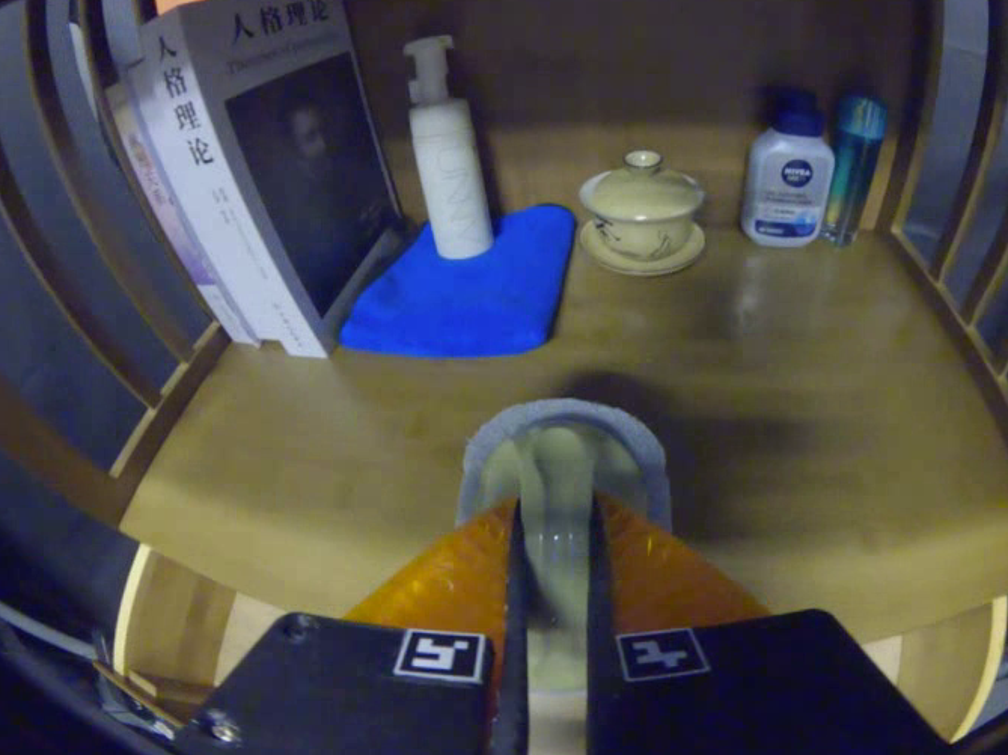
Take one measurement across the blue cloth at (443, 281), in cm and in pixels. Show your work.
True span: about 12.6 cm
Endpoints: (375, 281), (562, 281)
Apparent span = 562 - 375 = 187 px
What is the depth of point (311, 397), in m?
0.265
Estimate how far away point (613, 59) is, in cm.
28.9
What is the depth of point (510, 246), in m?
0.347
